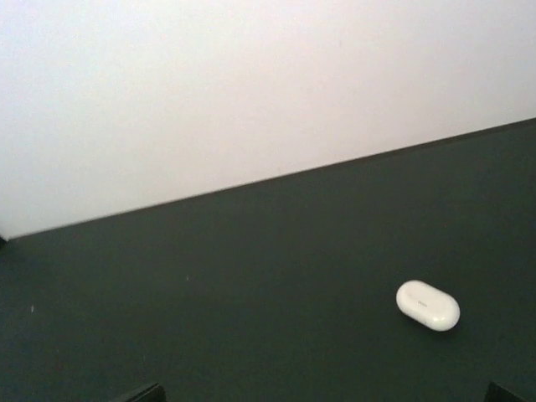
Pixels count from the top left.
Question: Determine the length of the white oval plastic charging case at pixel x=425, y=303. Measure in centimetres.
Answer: 6.5 cm

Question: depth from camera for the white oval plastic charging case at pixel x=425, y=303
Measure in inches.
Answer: 14.6 in

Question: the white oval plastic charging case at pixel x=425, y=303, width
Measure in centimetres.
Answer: 3.8 cm

